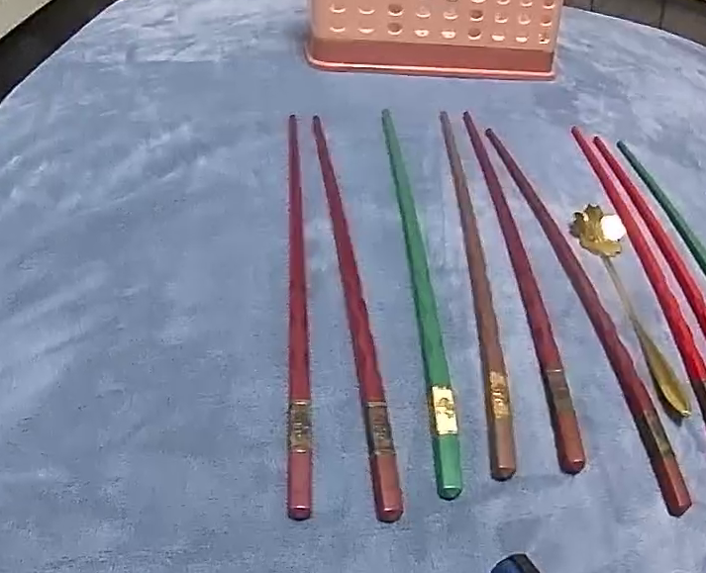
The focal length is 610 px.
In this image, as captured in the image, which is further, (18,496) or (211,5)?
(211,5)

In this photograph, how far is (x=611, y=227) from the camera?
274 mm

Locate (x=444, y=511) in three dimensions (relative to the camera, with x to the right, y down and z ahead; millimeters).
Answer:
(29, 66, 175)

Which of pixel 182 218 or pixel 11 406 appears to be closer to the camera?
pixel 11 406

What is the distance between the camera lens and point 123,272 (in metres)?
0.24

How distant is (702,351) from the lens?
235mm

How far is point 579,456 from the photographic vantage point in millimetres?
186

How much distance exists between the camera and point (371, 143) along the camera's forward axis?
1.085 feet

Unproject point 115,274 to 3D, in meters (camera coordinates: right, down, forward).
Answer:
(-0.099, -0.007, 0.243)

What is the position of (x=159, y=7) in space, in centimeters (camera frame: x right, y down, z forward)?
(-17.5, -28.4, 53.9)

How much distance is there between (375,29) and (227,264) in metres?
0.23

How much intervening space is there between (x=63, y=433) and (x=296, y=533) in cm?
8.7

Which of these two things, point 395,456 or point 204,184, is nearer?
point 395,456

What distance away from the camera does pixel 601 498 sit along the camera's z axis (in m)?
0.18

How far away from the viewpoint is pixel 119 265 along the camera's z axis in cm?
24.7

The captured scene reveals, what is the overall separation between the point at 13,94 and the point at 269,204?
266 mm

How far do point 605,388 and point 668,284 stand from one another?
0.09 metres

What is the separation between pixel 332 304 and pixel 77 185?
0.522ft

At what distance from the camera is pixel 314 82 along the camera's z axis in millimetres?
388

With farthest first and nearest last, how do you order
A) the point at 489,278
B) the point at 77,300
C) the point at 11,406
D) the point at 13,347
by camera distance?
the point at 489,278
the point at 77,300
the point at 13,347
the point at 11,406

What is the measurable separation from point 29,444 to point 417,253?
0.17 meters

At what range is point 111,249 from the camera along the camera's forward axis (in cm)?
25.5

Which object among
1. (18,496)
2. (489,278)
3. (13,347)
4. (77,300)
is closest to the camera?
(18,496)
